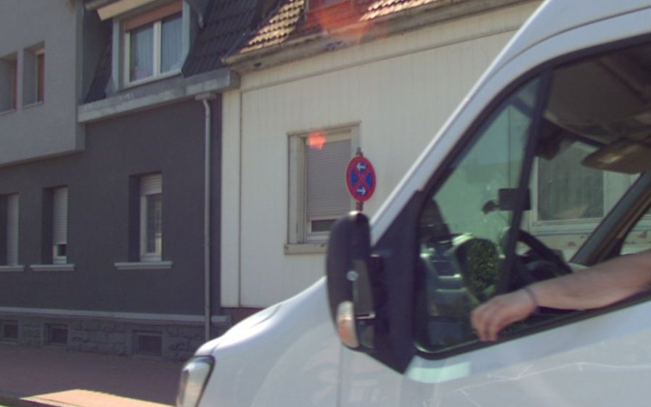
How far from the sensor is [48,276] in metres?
13.9

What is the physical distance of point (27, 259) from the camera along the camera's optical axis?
14446mm

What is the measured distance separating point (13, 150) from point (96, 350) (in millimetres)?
4566

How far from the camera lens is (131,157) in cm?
1262

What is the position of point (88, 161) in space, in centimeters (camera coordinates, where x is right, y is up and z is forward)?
(-448, 77, 1343)

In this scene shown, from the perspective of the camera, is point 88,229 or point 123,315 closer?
point 123,315

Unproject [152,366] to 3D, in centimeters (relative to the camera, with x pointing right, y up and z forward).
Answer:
(-283, -258, 1144)

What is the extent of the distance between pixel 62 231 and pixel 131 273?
272 centimetres

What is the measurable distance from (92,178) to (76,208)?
677mm

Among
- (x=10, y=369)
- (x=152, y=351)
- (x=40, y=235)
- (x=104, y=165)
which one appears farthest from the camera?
(x=40, y=235)

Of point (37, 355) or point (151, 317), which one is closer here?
point (151, 317)

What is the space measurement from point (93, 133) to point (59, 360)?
411 centimetres

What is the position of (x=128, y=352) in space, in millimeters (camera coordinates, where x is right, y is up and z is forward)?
(-3489, -2547, 12389)

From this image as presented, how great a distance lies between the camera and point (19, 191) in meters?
14.7

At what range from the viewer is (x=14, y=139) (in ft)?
47.5

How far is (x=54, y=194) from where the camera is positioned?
1438 centimetres

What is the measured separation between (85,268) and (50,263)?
1492 millimetres

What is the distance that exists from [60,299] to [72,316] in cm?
53

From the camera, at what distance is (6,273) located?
1479cm

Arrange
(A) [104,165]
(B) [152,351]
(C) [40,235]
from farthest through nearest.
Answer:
(C) [40,235]
(A) [104,165]
(B) [152,351]

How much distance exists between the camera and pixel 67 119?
1354cm

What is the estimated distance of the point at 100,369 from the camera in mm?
11112
